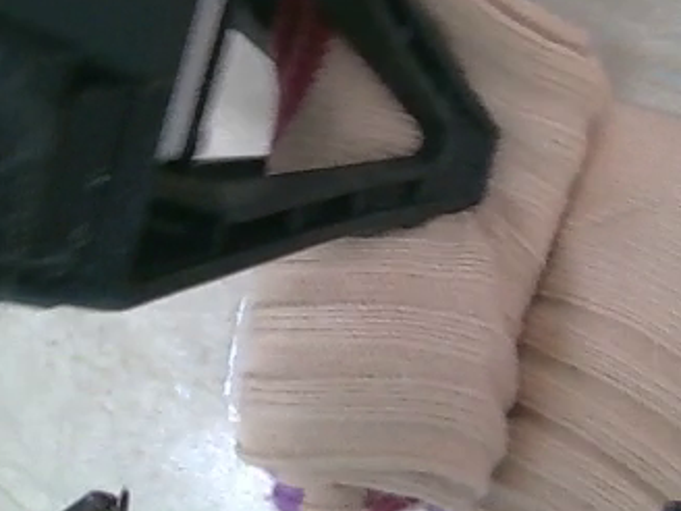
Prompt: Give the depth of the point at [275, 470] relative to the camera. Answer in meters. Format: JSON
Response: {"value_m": 0.13}

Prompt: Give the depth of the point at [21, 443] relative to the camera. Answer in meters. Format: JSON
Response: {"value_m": 0.21}

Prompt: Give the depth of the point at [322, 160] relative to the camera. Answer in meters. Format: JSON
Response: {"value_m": 0.13}

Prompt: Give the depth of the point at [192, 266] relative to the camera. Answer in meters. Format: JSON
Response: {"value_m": 0.09}

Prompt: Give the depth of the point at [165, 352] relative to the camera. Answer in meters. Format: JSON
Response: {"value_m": 0.19}

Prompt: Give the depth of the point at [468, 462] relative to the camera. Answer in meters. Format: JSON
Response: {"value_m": 0.12}

